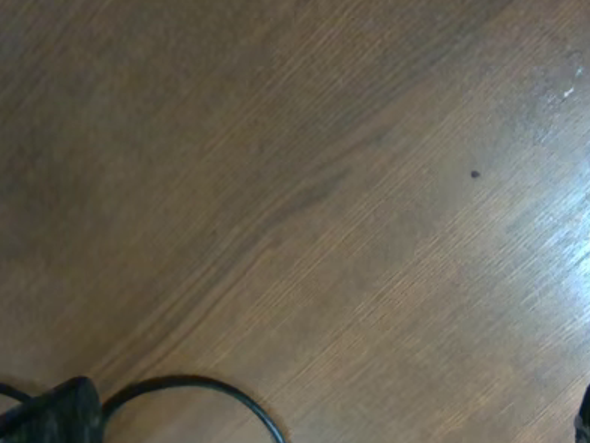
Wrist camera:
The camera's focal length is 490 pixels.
From the spot at (99, 245), how far is the spot at (198, 170) (cm)?
Answer:
8.2 cm
What's the distance from my viewpoint to the spot at (198, 170) (cm)?
Answer:
31.3 cm
What's the camera's distance to the spot at (526, 155) (cm)?
Answer:
29.6 cm
Tell me the distance from the viewpoint to the spot at (99, 245). Report lengths in cm.
Answer:
32.6 cm
What's the camera's distance to the spot at (272, 307) (cm)?
Answer:
32.6 cm
How far away from the viewer does the spot at (334, 120) sit (cm)?
Answer:
30.1 cm
what is distance of the spot at (60, 41) to the camera
Report lengths in cm.
Answer:
30.4 cm
